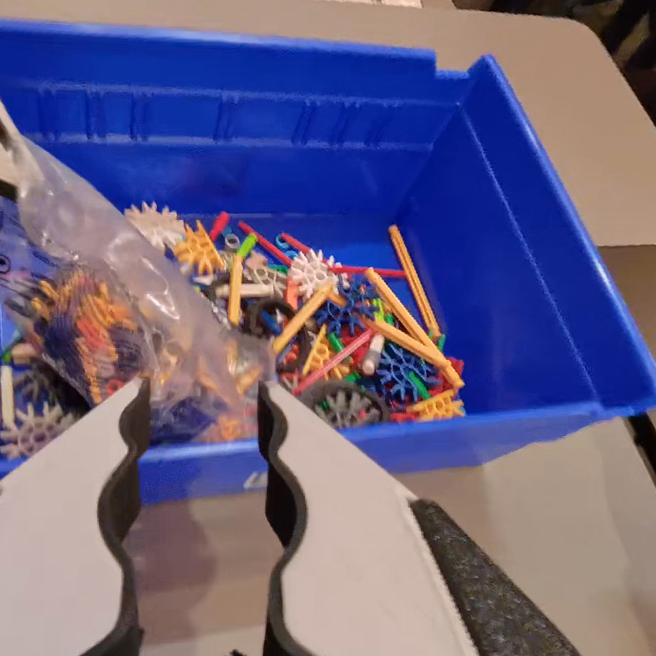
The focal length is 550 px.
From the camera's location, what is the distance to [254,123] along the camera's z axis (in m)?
0.334

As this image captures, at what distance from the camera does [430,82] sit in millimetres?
355

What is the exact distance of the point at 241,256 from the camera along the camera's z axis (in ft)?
1.133

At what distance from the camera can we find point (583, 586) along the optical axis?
1.021ft

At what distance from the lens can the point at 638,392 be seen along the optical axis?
0.265 meters

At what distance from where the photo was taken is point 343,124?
35.6cm

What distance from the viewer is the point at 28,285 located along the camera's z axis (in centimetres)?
17.0

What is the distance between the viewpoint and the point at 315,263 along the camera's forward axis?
35.3cm
